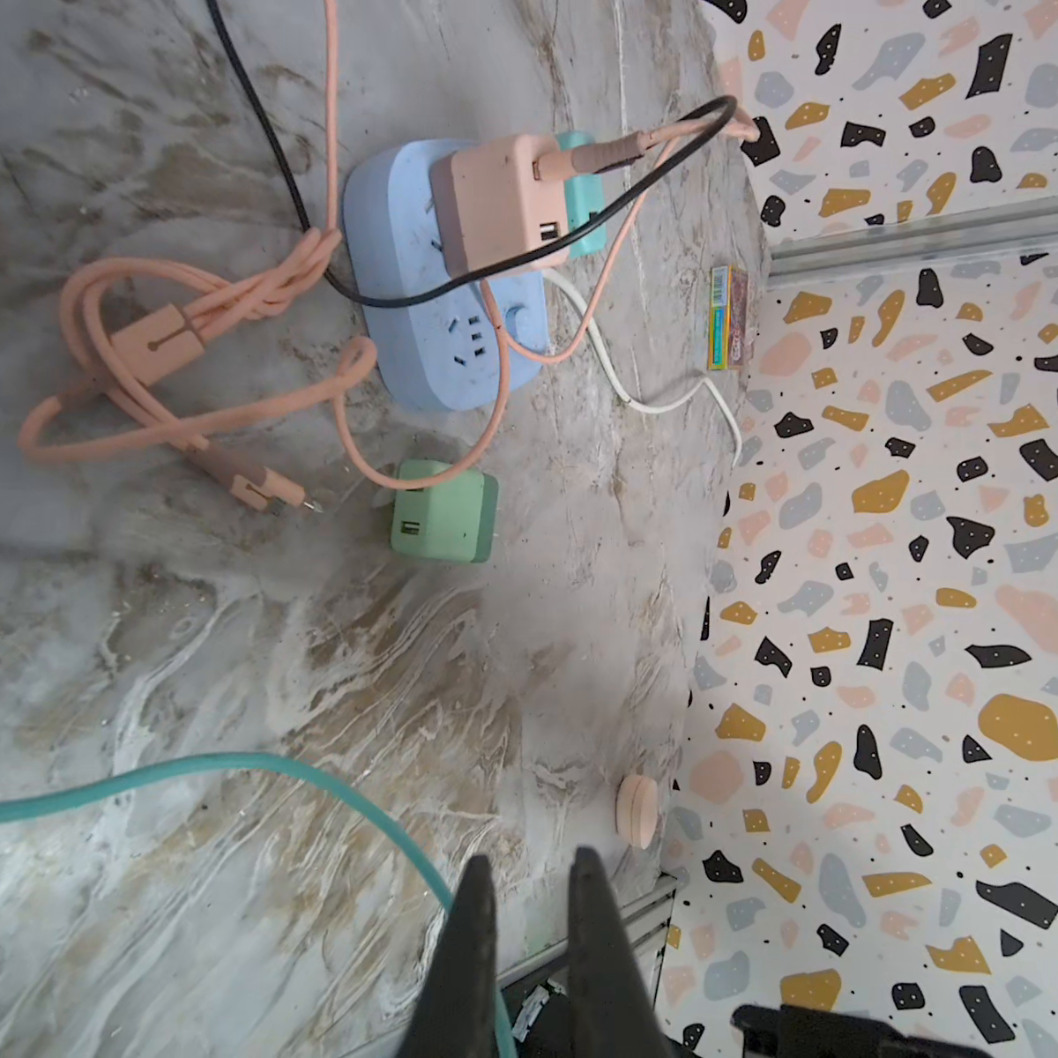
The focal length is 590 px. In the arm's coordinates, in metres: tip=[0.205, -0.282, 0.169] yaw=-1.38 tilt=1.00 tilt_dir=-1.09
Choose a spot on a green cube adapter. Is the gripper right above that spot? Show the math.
Green cube adapter: at (443, 510)
Spot straight below the gripper: (92, 662)
Error right in the image: about 0.130 m
Error up in the image: about 0.029 m
Image right, in the arm's axes = (cos(yaw), sin(yaw)) = (cos(-1.38), sin(-1.38)) = (0.190, -0.982)
Image up, in the arm's axes = (-sin(yaw), cos(yaw)) = (0.982, 0.190)
Move = error right * image right + error up * image up = 0.130 * (0.190, -0.982) + 0.029 * (0.982, 0.190) = (0.053, -0.122) m
New position = tip + move = (0.205, -0.282) + (0.053, -0.122) = (0.258, -0.404) m
Distance to move = sqrt(0.053^2 + (-0.122)^2) = 0.133 m
Lined up (within 0.02 m)? 0.133 >= 0.02, so no
